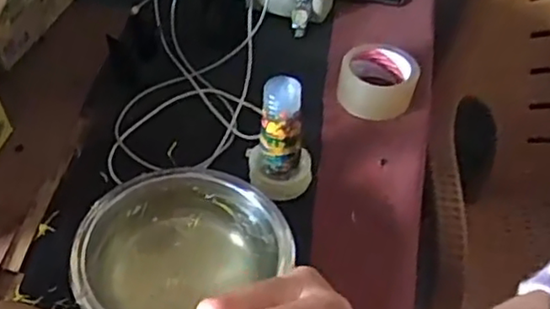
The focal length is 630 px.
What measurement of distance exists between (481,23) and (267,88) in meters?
0.68

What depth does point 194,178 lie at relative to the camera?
0.72 metres

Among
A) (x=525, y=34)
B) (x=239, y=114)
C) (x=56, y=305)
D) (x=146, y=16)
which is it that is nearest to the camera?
(x=56, y=305)

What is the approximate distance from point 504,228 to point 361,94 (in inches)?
26.24

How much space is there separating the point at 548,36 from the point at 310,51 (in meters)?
0.53

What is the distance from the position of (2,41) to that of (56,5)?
13.7 cm

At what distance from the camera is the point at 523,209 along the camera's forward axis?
4.525 feet

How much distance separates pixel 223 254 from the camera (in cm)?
69.6

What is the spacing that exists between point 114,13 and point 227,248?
0.48 metres

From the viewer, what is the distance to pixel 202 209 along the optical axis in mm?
729

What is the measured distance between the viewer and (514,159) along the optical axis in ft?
4.43

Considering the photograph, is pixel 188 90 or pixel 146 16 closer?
pixel 188 90

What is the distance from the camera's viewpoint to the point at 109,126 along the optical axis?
2.831 feet

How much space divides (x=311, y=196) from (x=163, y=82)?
0.28 meters

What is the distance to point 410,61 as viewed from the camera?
2.949ft

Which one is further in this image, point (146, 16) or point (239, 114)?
point (146, 16)

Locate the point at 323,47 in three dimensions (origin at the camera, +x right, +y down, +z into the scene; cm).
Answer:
(6.8, -15.6, 98.1)

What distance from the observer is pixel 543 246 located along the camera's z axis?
1.39 metres

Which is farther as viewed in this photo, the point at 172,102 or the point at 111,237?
the point at 172,102

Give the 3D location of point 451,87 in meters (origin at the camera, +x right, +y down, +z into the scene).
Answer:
(0.320, -0.120, 1.268)

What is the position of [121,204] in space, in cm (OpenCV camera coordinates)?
(-17.4, 5.6, 70.0)

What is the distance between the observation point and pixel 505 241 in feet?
4.57

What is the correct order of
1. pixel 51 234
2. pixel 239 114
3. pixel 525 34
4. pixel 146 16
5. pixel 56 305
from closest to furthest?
pixel 56 305 → pixel 51 234 → pixel 239 114 → pixel 146 16 → pixel 525 34
